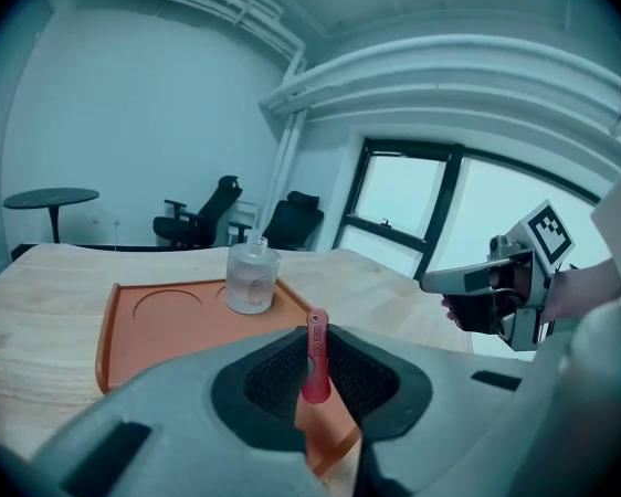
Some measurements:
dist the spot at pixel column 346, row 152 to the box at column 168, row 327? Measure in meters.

1.72

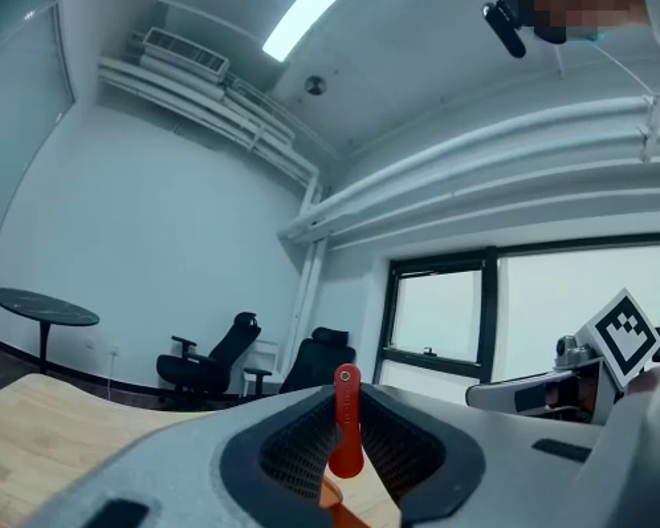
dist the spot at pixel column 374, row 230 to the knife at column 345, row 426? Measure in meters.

1.95

